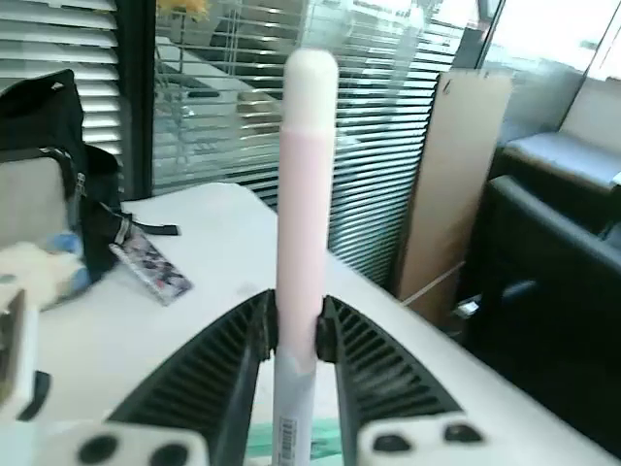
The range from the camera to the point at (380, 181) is 1287 millimeters.
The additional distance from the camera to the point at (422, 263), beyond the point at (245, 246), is 746 millimeters.
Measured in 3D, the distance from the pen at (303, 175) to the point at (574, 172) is 1647 millimeters.
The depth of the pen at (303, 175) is 109 millimeters.
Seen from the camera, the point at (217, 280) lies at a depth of 610 millimeters.
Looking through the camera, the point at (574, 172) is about 1494 millimeters away.
